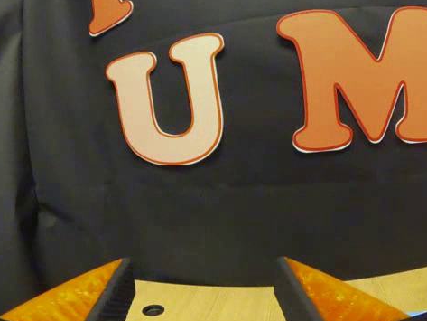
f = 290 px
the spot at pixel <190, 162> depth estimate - 685 millimeters
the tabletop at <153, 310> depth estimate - 635 millimeters
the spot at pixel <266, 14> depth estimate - 575 millimeters
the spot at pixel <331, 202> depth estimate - 598 millimeters
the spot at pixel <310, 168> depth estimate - 596 millimeters
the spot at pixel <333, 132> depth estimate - 560 millimeters
